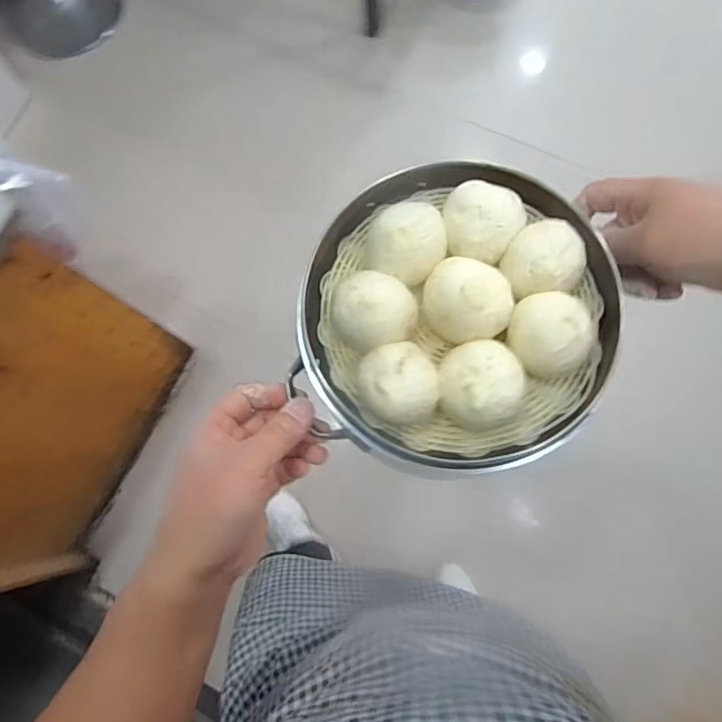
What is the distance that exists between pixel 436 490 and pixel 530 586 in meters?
0.318

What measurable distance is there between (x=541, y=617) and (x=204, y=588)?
4.123ft

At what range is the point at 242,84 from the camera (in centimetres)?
165.5

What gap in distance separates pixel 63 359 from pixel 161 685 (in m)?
0.798

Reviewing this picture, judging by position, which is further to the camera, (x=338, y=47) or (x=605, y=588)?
(x=338, y=47)

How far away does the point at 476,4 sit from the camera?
57.97 inches

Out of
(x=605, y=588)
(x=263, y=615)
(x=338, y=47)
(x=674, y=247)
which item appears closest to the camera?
(x=674, y=247)

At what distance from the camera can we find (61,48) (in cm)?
161.7

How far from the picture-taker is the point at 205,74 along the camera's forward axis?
5.454 feet

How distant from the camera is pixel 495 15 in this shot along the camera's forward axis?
1.513 meters

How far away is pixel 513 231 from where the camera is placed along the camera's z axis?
33.8 cm

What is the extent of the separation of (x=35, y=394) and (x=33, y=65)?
3.801 ft

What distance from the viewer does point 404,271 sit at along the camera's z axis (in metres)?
0.337

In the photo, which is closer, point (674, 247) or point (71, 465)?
point (674, 247)

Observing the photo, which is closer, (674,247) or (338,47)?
(674,247)

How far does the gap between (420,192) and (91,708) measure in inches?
14.09

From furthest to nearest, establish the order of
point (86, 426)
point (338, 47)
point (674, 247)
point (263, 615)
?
point (338, 47)
point (86, 426)
point (263, 615)
point (674, 247)

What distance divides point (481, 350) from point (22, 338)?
30.89 inches

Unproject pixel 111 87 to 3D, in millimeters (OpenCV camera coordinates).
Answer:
(-720, -789, 1619)

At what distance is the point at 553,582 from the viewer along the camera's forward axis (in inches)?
52.83

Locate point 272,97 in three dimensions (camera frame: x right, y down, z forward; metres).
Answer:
(-0.258, -0.771, 1.639)

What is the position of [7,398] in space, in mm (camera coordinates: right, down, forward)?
(-558, 59, 884)

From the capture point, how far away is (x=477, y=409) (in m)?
0.309
